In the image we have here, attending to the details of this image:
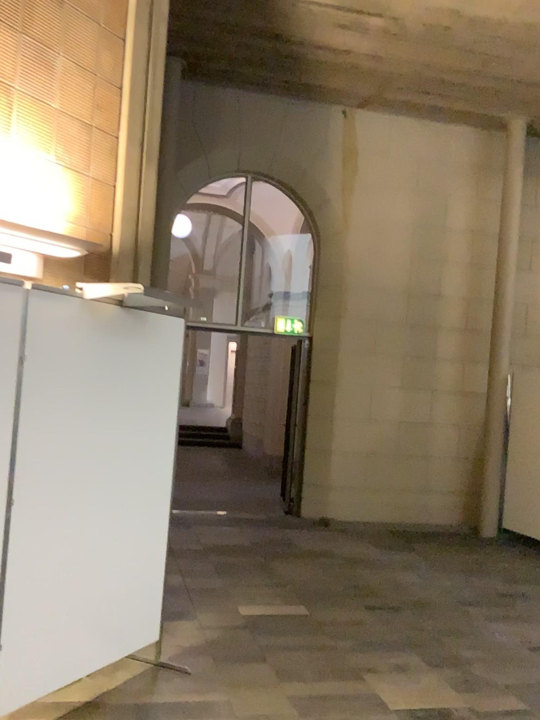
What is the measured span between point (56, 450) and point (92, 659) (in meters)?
1.11

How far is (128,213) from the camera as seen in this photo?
4.08 metres

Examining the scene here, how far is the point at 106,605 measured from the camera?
3794 mm

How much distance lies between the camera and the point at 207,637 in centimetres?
450

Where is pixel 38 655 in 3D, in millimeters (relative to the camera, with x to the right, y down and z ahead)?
(-1025, 1308, 3359)

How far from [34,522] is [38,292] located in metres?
0.99

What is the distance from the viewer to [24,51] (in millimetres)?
3413

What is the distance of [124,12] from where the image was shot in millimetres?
4005

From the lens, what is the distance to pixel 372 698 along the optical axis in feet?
12.6

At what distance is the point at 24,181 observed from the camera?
135 inches

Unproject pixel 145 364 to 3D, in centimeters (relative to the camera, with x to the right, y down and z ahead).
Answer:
(-64, 2, 392)

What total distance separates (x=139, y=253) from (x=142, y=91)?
0.84m

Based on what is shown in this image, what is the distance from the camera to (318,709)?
3683mm

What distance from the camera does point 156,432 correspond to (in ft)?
13.2

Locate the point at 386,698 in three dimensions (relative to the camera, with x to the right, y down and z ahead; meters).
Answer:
(0.60, 1.73, 3.85)
